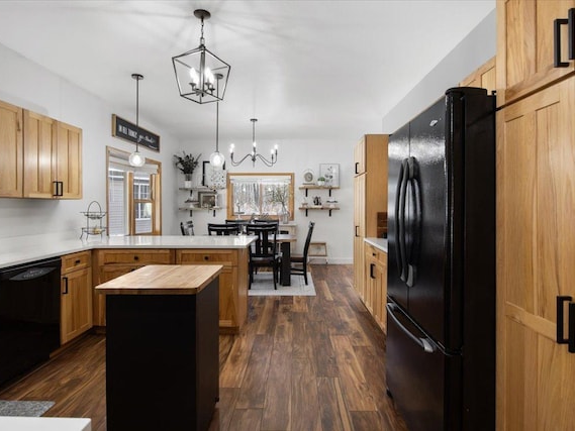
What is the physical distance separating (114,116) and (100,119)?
0.32m

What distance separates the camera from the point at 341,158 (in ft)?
24.7

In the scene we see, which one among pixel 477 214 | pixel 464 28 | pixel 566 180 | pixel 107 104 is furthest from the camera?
pixel 107 104

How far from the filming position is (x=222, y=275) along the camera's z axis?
3.33 metres

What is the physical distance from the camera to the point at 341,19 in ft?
8.77

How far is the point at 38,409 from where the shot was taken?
83.5 inches

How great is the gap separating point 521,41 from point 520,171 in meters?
0.49

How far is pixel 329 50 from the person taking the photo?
10.5ft

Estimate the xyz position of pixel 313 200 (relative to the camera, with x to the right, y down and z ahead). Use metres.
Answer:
(0.59, -0.34, 7.47)

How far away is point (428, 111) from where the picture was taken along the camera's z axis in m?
1.64

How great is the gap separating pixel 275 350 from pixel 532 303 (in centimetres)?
224

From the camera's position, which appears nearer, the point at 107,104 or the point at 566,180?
the point at 566,180

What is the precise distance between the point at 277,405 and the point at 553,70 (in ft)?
7.29

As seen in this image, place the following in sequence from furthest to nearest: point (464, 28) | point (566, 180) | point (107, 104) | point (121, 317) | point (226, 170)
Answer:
point (226, 170) → point (107, 104) → point (464, 28) → point (121, 317) → point (566, 180)

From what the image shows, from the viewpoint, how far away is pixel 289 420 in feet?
6.57

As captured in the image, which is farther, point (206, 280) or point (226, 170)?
point (226, 170)

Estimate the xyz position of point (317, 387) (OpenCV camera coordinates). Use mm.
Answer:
(216, 1221, 2378)

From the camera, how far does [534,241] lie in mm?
1179

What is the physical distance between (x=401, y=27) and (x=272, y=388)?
3013 mm

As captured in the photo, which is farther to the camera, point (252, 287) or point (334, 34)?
point (252, 287)

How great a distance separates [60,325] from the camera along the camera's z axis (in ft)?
9.46

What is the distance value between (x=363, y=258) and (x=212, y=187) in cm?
439

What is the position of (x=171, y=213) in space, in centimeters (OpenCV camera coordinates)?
(-248, -4, 718)
